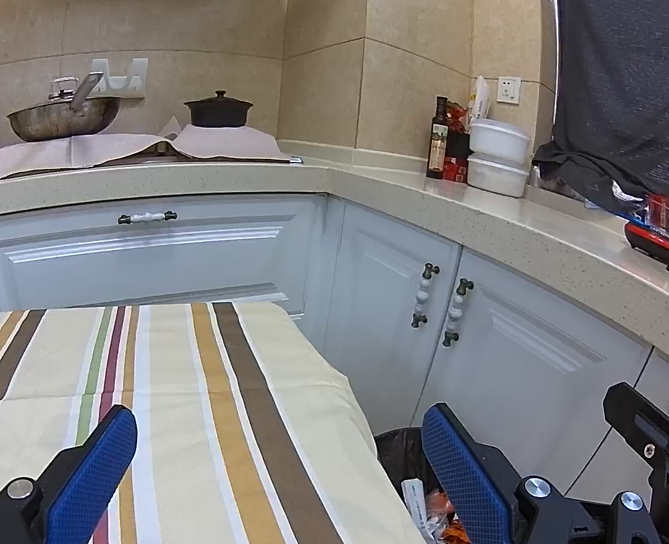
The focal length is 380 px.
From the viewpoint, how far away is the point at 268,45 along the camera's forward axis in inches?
47.56

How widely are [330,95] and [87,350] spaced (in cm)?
94.5

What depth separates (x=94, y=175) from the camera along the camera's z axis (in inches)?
22.92

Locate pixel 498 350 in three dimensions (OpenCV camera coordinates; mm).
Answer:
(257, 115, 542)

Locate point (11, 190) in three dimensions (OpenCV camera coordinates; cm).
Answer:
(-57.3, -16.8, 49.3)

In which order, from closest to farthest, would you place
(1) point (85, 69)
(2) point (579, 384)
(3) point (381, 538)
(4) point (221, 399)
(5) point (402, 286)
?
(3) point (381, 538) → (4) point (221, 399) → (2) point (579, 384) → (5) point (402, 286) → (1) point (85, 69)

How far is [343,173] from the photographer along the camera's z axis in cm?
80.1

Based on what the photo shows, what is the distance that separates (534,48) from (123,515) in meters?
1.337

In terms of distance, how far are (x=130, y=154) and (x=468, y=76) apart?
105.5 cm

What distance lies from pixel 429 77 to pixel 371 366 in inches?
33.49

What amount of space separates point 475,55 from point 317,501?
1.326 metres

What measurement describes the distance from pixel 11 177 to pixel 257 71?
94.6cm

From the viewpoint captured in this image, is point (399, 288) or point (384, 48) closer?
point (399, 288)

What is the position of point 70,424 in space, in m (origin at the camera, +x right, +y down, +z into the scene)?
(-0.234, 0.134, 0.260)

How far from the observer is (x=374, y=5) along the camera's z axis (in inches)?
33.43

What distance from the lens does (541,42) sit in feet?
2.841

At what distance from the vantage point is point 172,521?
20.3cm

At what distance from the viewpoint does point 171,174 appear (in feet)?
2.186

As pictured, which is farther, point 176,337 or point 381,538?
point 176,337

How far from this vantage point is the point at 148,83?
103.0 centimetres

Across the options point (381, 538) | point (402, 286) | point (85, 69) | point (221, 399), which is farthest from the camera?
point (85, 69)

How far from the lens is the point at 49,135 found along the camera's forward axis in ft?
2.164

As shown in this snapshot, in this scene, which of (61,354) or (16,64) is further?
(16,64)
